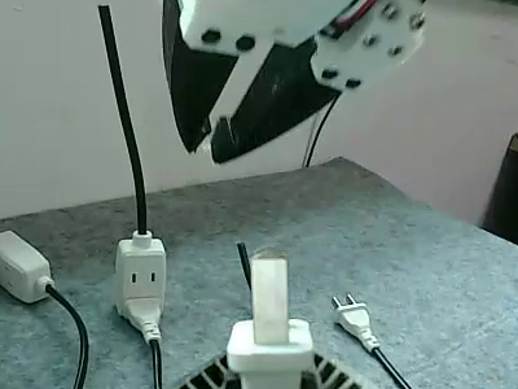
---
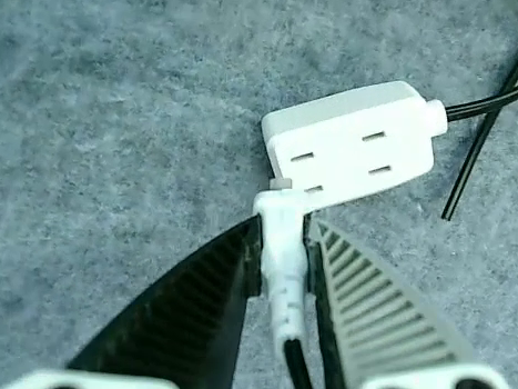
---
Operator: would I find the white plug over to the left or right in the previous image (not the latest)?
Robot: left
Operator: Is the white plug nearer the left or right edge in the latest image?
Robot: right
